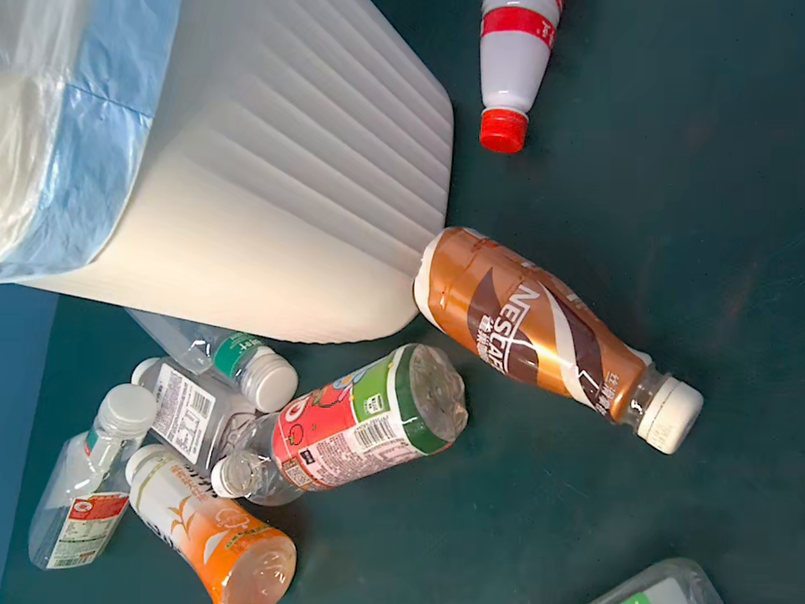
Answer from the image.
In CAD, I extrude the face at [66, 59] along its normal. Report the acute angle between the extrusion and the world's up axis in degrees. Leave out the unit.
90
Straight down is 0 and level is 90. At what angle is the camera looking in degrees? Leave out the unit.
43
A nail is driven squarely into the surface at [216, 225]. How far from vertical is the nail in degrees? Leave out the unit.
83
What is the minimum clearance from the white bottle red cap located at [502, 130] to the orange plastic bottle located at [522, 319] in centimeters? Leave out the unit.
7
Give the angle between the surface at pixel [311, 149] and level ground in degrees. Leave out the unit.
85
